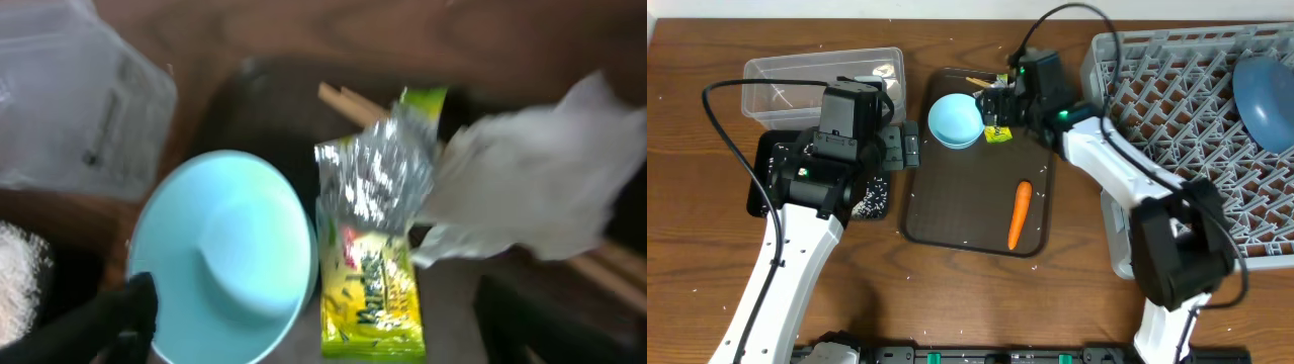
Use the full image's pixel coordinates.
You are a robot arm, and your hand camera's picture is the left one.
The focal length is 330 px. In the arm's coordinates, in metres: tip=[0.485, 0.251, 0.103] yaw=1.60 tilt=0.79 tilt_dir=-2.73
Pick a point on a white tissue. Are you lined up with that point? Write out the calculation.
White tissue: at (536, 192)
Where the gripper would land if lowered straight down: (382, 292)
Error right in the picture: about 0.077 m
Error up in the picture: about 0.045 m
Picture right, in the arm's axes = (cos(yaw), sin(yaw)) = (cos(1.60), sin(1.60)) = (-0.029, 1.000)
Picture up, in the arm's axes = (-sin(yaw), cos(yaw)) = (-1.000, -0.029)
Move = error right * picture right + error up * picture up = 0.077 * (-0.029, 1.000) + 0.045 * (-1.000, -0.029) = (-0.047, 0.076) m
Goal = tip + move = (0.485, 0.251) + (-0.047, 0.076) = (0.438, 0.327) m
Length of the move = sqrt((-0.047)^2 + 0.076^2) = 0.089 m
Lined up (within 0.02 m)? 0.089 >= 0.02, so no
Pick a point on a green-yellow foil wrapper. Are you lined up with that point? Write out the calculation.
Green-yellow foil wrapper: at (369, 273)
Where the gripper would land if lowered straight down: (382, 292)
Error right in the picture: about -0.007 m
Error up in the picture: about 0.009 m
Picture right, in the arm's axes = (cos(yaw), sin(yaw)) = (cos(1.60), sin(1.60)) = (-0.029, 1.000)
Picture up, in the arm's axes = (-sin(yaw), cos(yaw)) = (-1.000, -0.029)
Move = error right * picture right + error up * picture up = -0.007 * (-0.029, 1.000) + 0.009 * (-1.000, -0.029) = (-0.009, -0.007) m
Goal = tip + move = (0.485, 0.251) + (-0.009, -0.007) = (0.476, 0.244) m
Length of the move = sqrt((-0.009)^2 + (-0.007)^2) = 0.011 m
Lined up (within 0.02 m)? 0.011 < 0.02, so yes
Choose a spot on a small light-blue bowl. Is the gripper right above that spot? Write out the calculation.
Small light-blue bowl: at (223, 253)
Where the gripper would land if lowered straight down: (382, 292)
Error right in the picture: about -0.109 m
Error up in the picture: about 0.022 m
Picture right, in the arm's axes = (cos(yaw), sin(yaw)) = (cos(1.60), sin(1.60)) = (-0.029, 1.000)
Picture up, in the arm's axes = (-sin(yaw), cos(yaw)) = (-1.000, -0.029)
Move = error right * picture right + error up * picture up = -0.109 * (-0.029, 1.000) + 0.022 * (-1.000, -0.029) = (-0.019, -0.110) m
Goal = tip + move = (0.485, 0.251) + (-0.019, -0.110) = (0.466, 0.141) m
Length of the move = sqrt((-0.019)^2 + (-0.110)^2) = 0.112 m
Lined up (within 0.02 m)? 0.112 >= 0.02, so no
